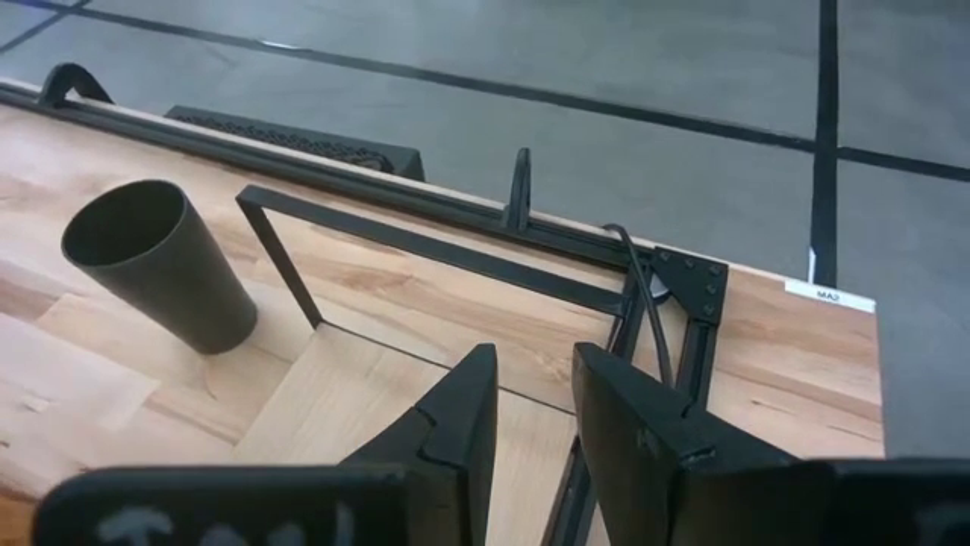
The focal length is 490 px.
Input: left or right of the gripper, the black cup near (156,266)?
A: left B: right
Output: A
Input: How far ahead of the fingertips, along the gripper's axis, is the black cup near (156,266)?
A: 19.2 cm B: 40.3 cm
Output: A
